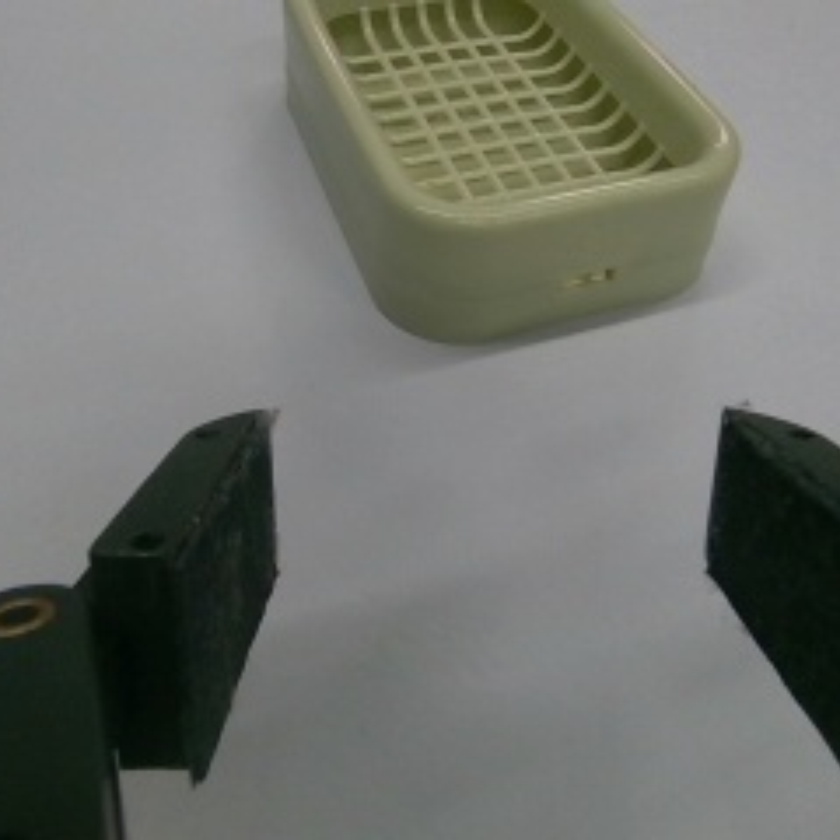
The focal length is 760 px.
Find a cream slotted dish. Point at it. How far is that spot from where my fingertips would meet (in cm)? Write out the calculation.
Where the fingertips would meet: at (478, 470), depth ~ 11.4 cm
Cream slotted dish: at (509, 148), depth ~ 19.0 cm
Ahead = object depth - fingertip depth = 19.0 - 11.4 = 7.6 cm
Right of the fingertips ~ 1.4 cm
Down from the fingertips ~ -7.6 cm
Total distance = sqrt(ahead**2 + right**2 + down**2) = sqrt(7.6**2 + 1.4**2 + (-7.6)**2) = 10.8 cm
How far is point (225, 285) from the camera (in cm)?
18.1
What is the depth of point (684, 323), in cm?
17.9
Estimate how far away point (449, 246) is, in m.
0.153
